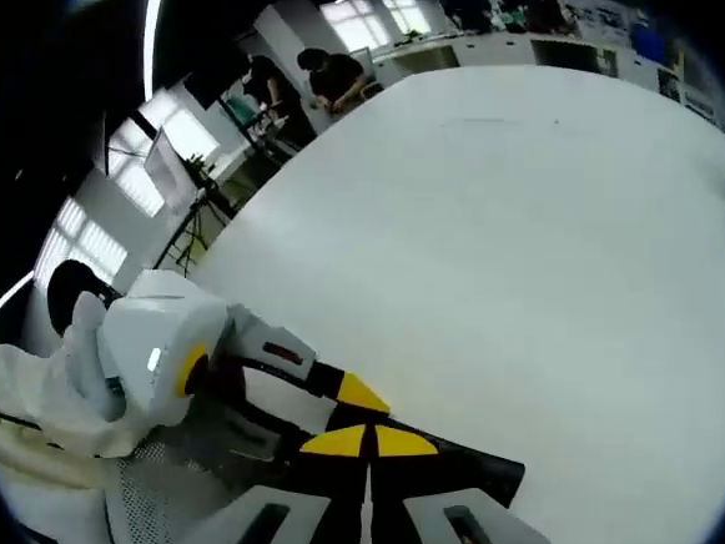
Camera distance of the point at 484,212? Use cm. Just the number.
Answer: 25.7
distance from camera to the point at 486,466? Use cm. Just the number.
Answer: 11.1
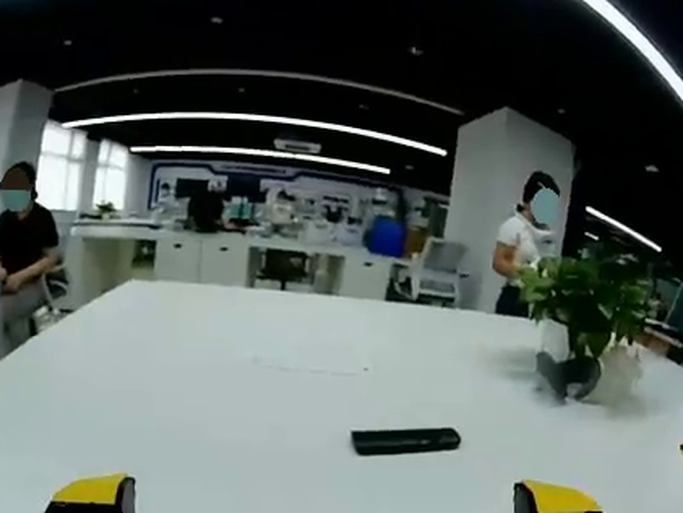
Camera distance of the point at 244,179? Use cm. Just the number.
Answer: 476.9
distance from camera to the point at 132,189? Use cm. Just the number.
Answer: 449.9
